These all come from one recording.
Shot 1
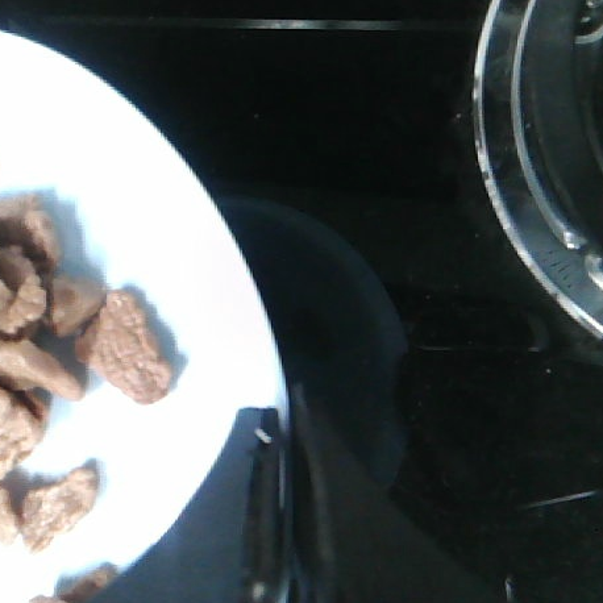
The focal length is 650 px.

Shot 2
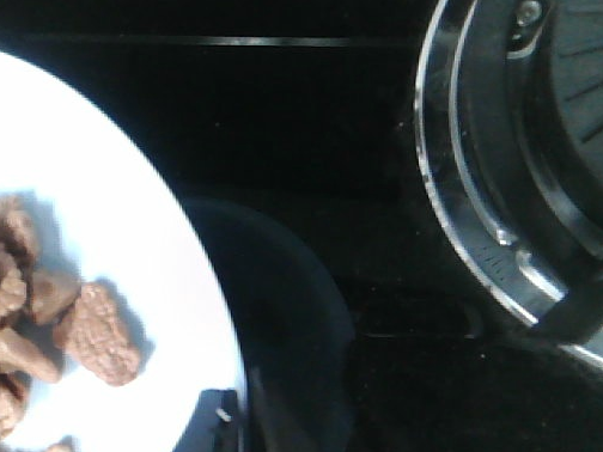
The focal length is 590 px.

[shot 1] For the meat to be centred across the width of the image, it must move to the right.
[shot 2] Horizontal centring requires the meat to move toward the right.
